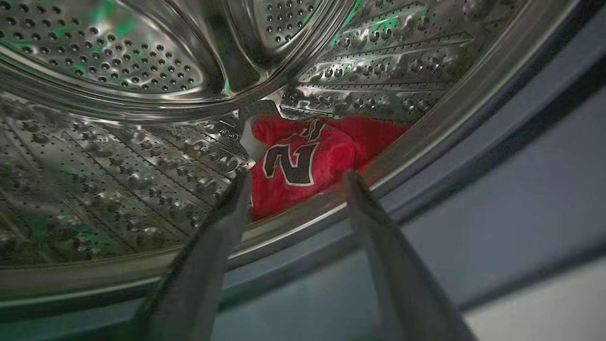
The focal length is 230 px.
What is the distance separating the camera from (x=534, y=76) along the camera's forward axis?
4.66 inches

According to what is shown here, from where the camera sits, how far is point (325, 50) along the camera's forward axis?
0.376 metres

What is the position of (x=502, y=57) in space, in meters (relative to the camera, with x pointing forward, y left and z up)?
(0.134, -0.119, 0.064)

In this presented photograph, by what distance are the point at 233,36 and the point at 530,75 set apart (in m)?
0.350

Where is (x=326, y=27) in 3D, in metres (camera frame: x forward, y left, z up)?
(0.363, -0.039, 0.214)

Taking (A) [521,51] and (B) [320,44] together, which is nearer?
(A) [521,51]

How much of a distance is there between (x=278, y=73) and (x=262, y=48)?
4.8 centimetres

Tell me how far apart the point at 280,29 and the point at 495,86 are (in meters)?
0.318

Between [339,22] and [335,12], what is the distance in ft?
0.051

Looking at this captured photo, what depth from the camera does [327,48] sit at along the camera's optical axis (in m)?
0.373

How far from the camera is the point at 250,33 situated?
35.3 cm

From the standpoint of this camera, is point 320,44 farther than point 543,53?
Yes

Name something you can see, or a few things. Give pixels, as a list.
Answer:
- steel drum (118, 160)
- red jersey (308, 156)

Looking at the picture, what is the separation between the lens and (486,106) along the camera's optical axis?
0.129m

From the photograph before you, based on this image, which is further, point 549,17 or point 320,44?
point 320,44

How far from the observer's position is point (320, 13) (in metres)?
0.356

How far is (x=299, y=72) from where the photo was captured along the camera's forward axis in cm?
40.1

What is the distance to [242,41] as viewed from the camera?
0.356 metres
